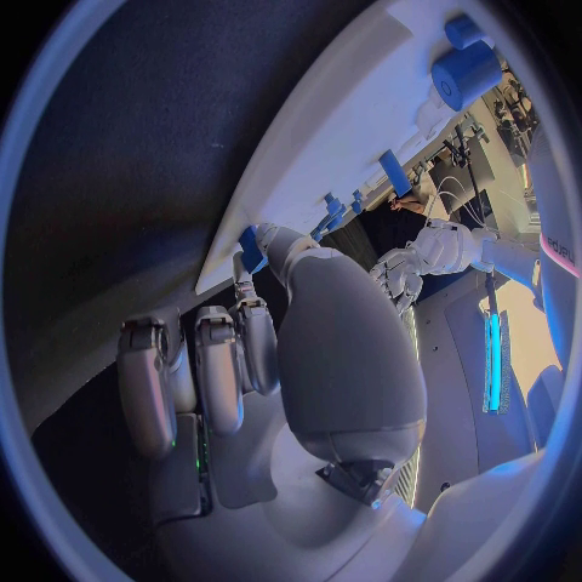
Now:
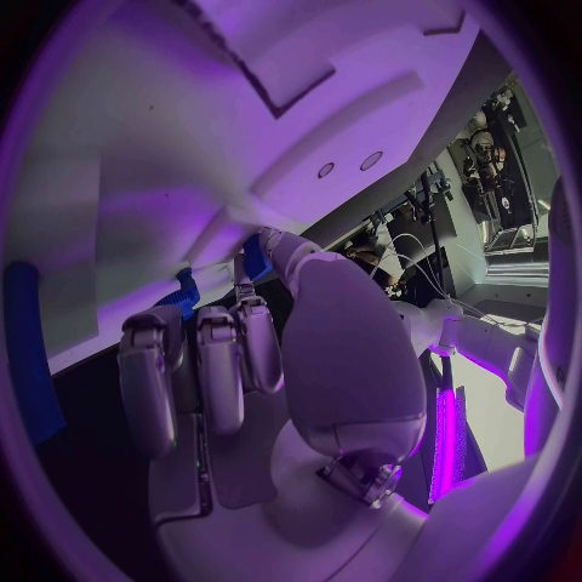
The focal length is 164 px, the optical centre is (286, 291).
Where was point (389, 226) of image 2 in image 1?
[431, 173]
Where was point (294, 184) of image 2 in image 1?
[407, 154]
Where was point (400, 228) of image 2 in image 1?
[443, 173]
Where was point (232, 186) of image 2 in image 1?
[394, 154]
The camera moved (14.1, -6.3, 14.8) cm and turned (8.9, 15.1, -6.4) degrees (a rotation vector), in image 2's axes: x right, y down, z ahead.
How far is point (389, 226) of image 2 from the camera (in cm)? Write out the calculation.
Match in image 1: (431, 173)
Lens distortion: too large to triangulate
Estimated depth ~ 116.1 cm
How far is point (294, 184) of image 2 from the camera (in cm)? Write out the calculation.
Match in image 1: (407, 154)
Lens distortion: too large to triangulate
Estimated depth ~ 9.4 cm
